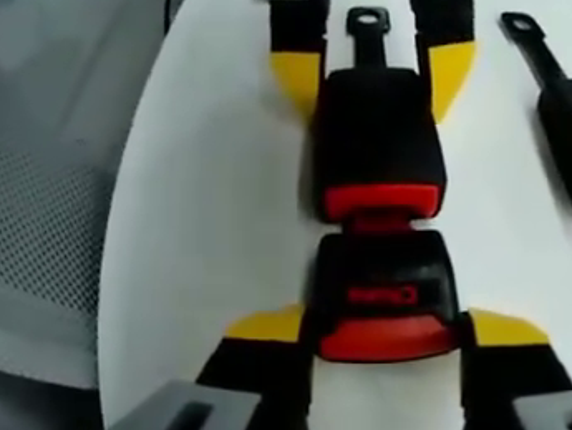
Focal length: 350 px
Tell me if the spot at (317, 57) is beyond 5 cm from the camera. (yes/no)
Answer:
yes
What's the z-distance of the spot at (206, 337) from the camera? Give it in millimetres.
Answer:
roughly 143 mm
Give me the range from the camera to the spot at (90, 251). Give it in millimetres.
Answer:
roughly 186 mm
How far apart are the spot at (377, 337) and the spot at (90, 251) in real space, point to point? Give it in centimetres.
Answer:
roughly 16.7 cm
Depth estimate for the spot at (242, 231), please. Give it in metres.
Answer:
roughly 0.159 m
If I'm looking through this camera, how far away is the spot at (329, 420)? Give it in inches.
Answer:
roughly 4.7 in
